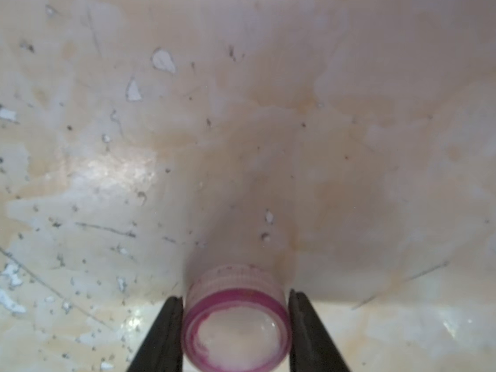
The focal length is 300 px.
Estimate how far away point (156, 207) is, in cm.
9.0
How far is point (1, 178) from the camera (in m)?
0.09
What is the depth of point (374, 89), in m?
0.08
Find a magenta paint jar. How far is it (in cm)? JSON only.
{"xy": [235, 335], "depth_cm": 8.7}
